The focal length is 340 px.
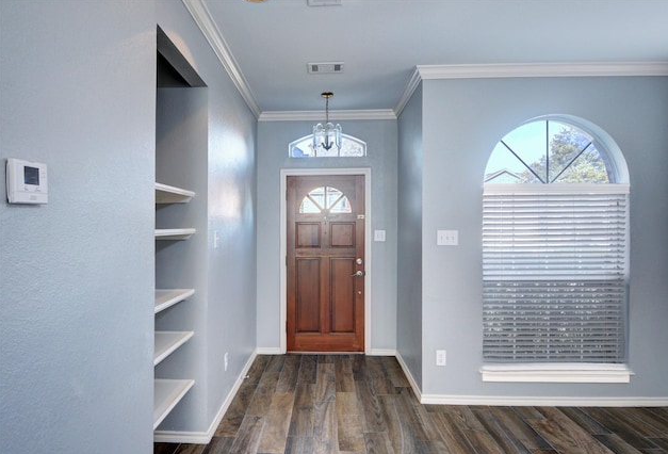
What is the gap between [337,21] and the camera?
6.93ft

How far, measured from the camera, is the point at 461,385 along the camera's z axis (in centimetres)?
273

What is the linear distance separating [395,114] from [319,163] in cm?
99

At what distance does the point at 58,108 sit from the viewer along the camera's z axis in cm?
95

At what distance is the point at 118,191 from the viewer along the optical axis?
124 cm

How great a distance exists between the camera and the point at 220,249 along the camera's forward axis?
2.45 metres

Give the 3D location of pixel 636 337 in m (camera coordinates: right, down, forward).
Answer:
(2.37, 0.86, 2.68)

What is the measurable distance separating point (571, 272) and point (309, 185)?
8.44 ft

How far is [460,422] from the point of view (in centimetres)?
247

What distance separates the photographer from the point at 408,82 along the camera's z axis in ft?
9.79

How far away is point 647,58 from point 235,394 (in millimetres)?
4133

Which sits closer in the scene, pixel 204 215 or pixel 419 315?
pixel 204 215

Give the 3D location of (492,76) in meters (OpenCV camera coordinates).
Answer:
(1.26, -1.19, 2.72)

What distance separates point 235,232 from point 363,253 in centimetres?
150

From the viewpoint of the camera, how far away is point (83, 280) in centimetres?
106

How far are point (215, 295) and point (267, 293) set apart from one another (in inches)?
59.4

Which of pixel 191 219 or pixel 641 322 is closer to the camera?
pixel 191 219

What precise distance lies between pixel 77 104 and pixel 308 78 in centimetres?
214

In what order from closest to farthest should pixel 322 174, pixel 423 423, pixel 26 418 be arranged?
1. pixel 26 418
2. pixel 423 423
3. pixel 322 174

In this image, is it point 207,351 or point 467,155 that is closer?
point 207,351

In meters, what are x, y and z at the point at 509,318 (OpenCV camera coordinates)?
(1.40, 0.72, 2.73)

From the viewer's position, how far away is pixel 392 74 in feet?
9.31

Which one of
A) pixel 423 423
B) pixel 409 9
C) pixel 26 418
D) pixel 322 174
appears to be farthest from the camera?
pixel 322 174
